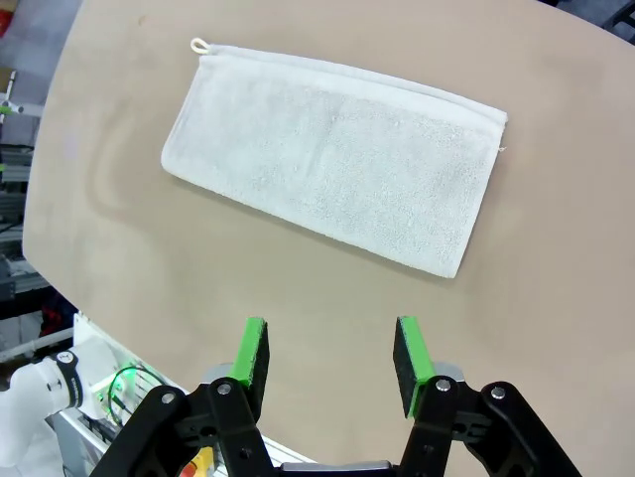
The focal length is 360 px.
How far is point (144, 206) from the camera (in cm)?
44.9
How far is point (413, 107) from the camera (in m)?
0.327
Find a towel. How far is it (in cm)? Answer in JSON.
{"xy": [331, 159], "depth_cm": 35.8}
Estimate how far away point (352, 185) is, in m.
0.354
